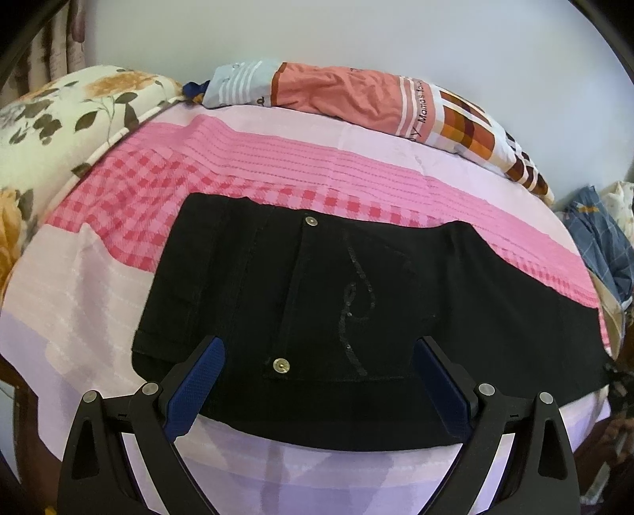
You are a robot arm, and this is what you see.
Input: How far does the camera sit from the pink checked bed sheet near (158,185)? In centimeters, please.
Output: approx. 24 cm
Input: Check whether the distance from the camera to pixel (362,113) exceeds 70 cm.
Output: nope
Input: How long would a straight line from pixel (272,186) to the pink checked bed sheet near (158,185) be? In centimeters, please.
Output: approx. 14 cm
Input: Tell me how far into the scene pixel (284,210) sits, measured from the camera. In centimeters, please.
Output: approx. 20 cm
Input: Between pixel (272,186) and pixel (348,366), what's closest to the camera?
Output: pixel (348,366)
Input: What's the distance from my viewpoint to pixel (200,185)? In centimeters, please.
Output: approx. 25 cm
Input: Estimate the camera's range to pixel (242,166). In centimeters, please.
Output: approx. 29 cm
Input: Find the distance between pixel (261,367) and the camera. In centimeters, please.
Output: approx. 14 cm
